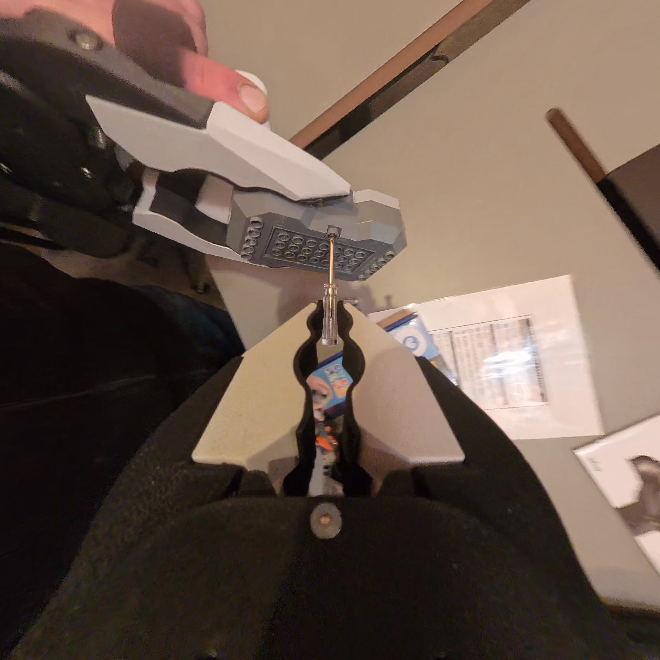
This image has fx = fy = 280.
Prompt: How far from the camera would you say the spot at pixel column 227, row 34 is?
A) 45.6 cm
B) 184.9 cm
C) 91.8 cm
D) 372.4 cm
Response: A)

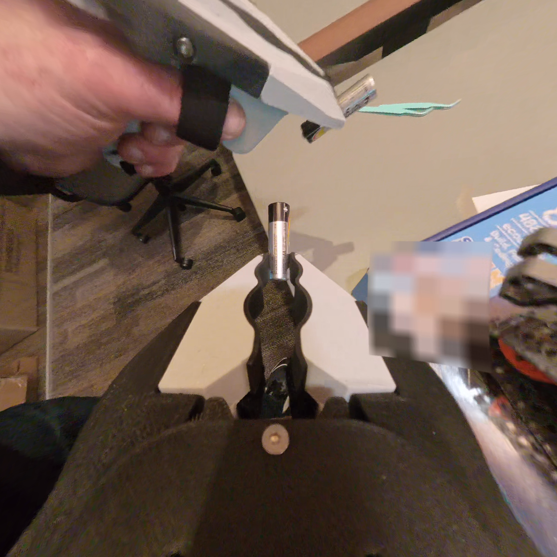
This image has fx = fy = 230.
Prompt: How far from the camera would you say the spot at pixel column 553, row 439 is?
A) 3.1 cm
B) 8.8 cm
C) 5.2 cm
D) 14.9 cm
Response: D)

